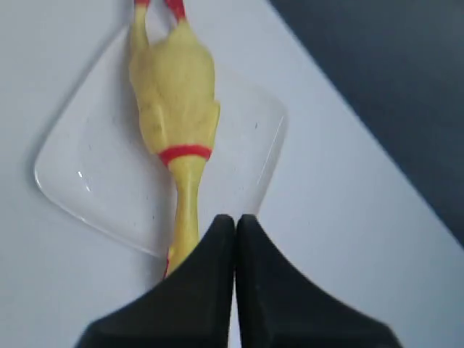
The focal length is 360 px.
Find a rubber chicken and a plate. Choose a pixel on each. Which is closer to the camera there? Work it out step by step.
Rubber chicken: at (177, 101), depth: about 34.0 cm
Plate: at (87, 167), depth: about 37.4 cm
Comparison: 34.0 < 37.4
Answer: rubber chicken
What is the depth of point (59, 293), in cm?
34.8
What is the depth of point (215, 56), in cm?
46.1
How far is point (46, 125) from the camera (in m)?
0.38
